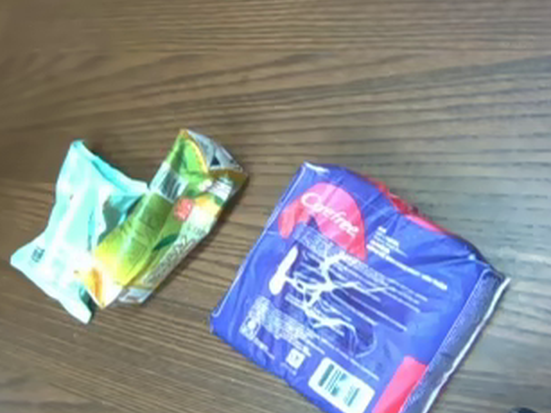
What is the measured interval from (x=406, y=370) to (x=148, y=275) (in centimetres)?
18.3

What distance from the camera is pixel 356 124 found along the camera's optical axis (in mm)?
404

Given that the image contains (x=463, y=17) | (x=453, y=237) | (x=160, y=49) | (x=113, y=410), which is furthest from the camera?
(x=160, y=49)

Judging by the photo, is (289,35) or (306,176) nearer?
(306,176)

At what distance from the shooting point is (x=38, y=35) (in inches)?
20.91

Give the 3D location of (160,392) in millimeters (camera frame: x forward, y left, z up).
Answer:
(418, 85, -137)

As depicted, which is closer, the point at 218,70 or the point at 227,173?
the point at 227,173

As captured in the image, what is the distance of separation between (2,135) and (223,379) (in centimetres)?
31.4

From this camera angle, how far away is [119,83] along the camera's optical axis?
1.591 ft

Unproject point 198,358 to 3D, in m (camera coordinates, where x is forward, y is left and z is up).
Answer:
(0.413, 0.056, -0.109)

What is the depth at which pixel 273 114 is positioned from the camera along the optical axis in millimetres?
428

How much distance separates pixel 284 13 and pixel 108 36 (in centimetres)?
16.3

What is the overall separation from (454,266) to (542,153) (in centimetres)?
10.2

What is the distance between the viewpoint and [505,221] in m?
0.360

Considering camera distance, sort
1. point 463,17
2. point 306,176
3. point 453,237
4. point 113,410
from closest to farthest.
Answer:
point 453,237
point 306,176
point 463,17
point 113,410

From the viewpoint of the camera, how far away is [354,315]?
32.2 centimetres

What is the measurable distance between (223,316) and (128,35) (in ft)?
0.890

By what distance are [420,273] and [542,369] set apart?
0.308 feet

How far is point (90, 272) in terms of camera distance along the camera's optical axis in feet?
1.282

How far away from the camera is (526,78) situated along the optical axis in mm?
372

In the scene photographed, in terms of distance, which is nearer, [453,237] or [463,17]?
[453,237]

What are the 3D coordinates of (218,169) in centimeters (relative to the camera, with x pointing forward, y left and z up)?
(38.7, 3.9, 2.4)

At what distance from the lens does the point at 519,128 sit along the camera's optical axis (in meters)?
0.368
